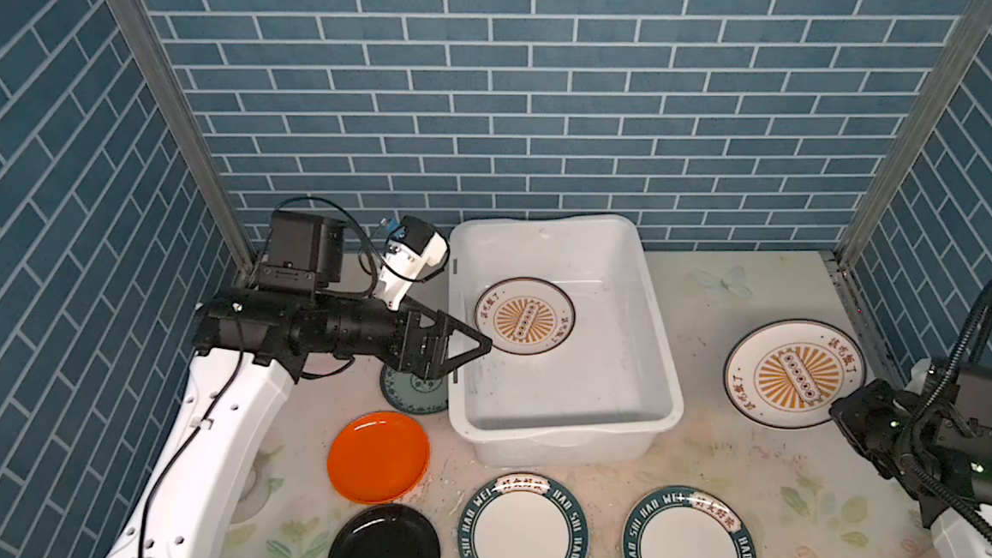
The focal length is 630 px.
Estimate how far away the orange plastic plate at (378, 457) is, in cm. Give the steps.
Physical size ≈ 15.7 cm
Endpoints: (326, 457), (429, 457)
Size in pixels = 429 - 326 = 103 px
Distance from the camera = focal length × physical size / size in pixels = 630 × 15.7 / 103 = 96.0 cm
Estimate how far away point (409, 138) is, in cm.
106.2
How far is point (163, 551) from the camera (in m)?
0.406
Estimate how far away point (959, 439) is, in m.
0.576
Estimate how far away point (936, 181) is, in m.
1.017
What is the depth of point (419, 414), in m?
1.002
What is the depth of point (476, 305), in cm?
113.0
